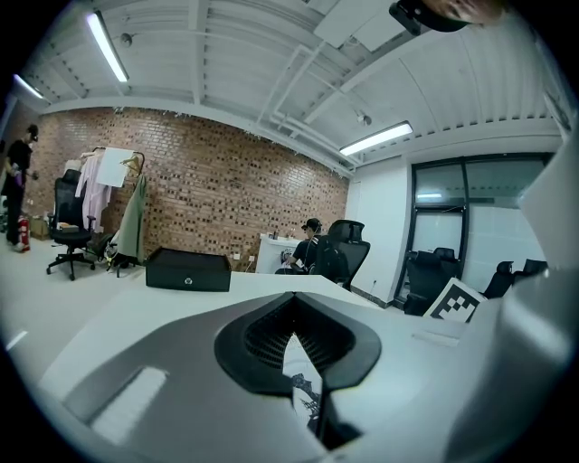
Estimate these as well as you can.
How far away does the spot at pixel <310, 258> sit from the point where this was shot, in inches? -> 51.6 inches
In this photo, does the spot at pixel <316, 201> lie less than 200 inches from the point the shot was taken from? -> yes
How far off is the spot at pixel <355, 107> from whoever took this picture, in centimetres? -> 143.2 centimetres
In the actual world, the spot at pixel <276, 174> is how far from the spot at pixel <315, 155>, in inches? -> 34.0 inches
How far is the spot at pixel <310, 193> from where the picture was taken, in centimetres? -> 252.5 centimetres
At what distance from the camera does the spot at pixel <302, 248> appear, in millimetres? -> 1377 millimetres
